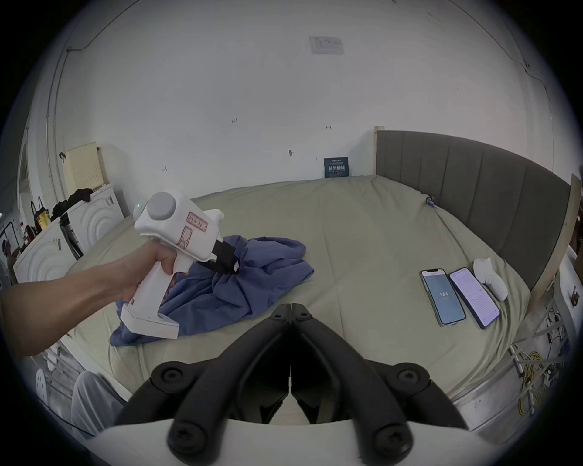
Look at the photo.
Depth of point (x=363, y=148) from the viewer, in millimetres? 1063 mm
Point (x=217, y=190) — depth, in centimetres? 117.8 cm
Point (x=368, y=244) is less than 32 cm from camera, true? No
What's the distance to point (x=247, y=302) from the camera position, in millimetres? 295 mm
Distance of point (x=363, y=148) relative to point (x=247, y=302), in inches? 47.7 in
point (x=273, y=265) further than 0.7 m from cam No
